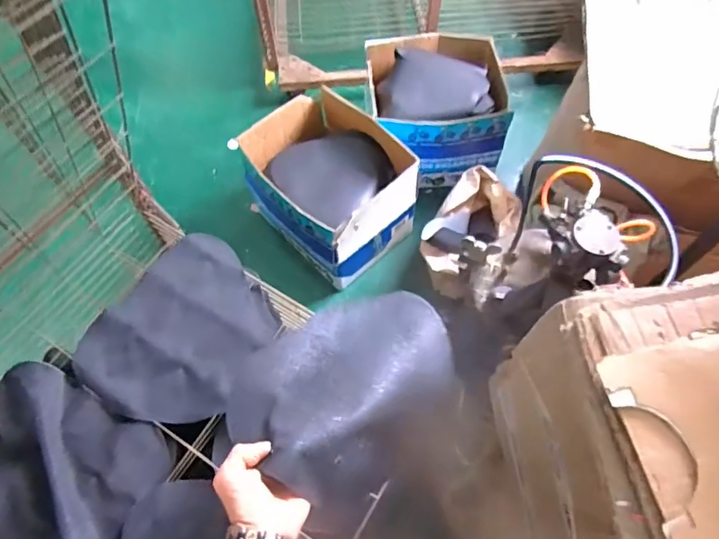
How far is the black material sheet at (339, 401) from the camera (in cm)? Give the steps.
Endpoints: (440, 315), (307, 527)
Physical size ≈ 32.8 cm
Size in the image = √((440 − 307)² + (527 − 315)²) = 250 px
Focal length ≈ 480 px
Distance from the camera = focal length × physical size ÷ size in the image = 480 × 32.8 ÷ 250 = 63.0 cm
